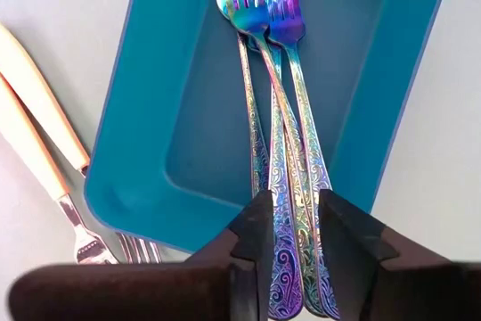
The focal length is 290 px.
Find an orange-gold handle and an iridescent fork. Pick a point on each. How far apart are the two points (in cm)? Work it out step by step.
Orange-gold handle: at (1, 47), depth ≈ 18.3 cm
Iridescent fork: at (286, 23), depth ≈ 17.2 cm
Difference across the image ≈ 18.1 cm
Depth difference = 18.3 − 17.2 = 1.1 cm
Distance = √(difference across the image² + depth difference²) = √(18.1² + 1.1²) = 18.1 cm
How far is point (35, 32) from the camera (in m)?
0.19
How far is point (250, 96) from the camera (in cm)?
18.4
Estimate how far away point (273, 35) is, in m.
0.17
